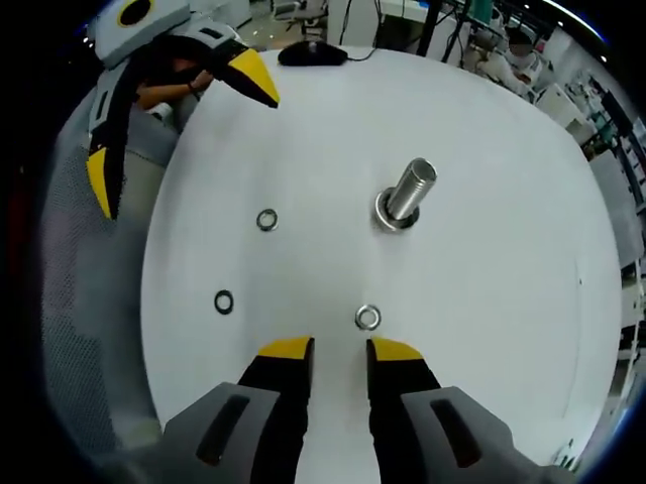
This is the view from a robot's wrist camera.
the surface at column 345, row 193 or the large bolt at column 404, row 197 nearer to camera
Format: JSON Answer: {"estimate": "large bolt at column 404, row 197"}
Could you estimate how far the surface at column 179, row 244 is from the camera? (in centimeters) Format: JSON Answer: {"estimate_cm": 15.9}
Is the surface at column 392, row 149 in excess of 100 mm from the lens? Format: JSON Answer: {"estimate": true}
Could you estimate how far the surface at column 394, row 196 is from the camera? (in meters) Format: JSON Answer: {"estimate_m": 0.135}
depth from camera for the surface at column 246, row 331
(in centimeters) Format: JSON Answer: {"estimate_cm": 14.1}
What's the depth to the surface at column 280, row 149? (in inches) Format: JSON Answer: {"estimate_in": 7.4}
